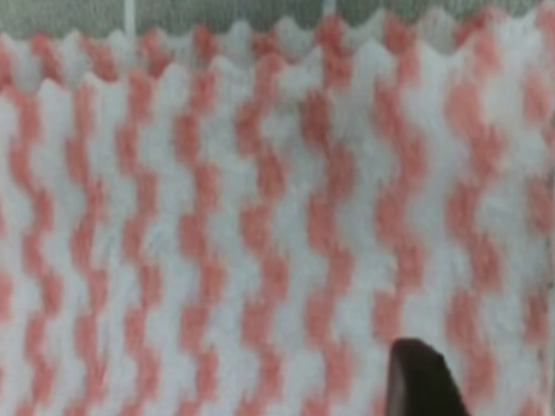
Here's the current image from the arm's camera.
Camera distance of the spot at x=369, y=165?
Depth: 14.9 cm.

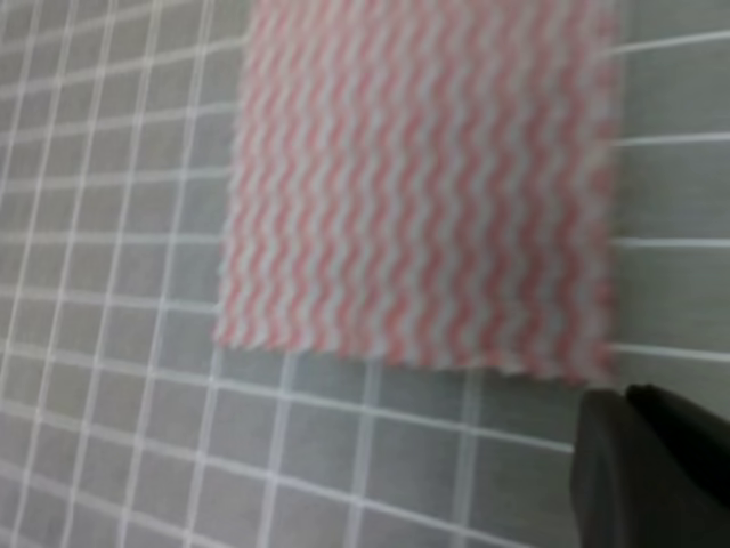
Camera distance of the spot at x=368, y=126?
Depth: 33.2 cm.

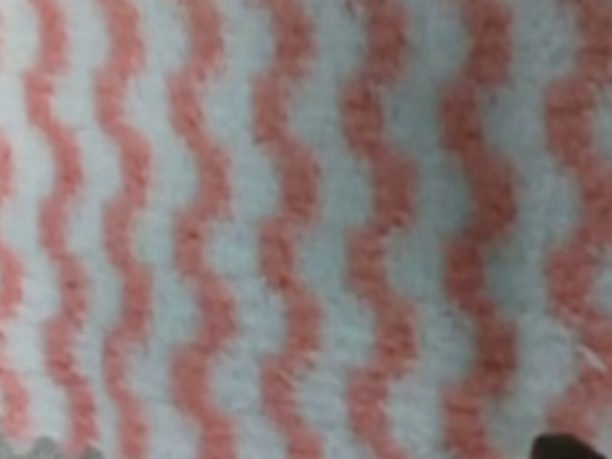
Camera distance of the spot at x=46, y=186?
Depth: 16.7 cm.

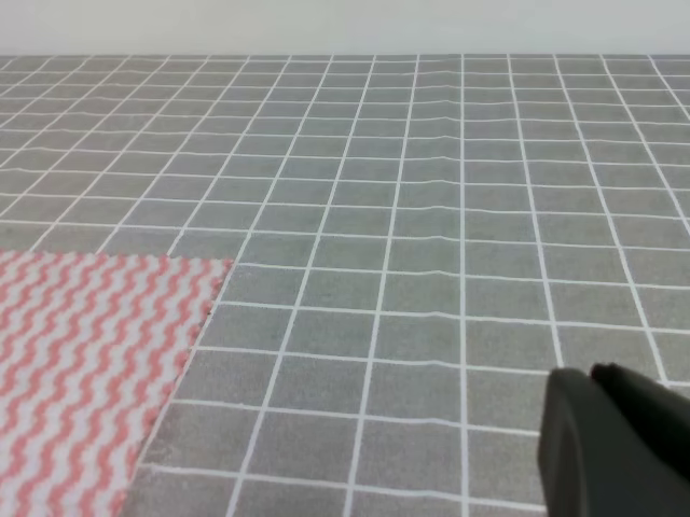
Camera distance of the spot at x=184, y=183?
Depth: 51.2 cm.

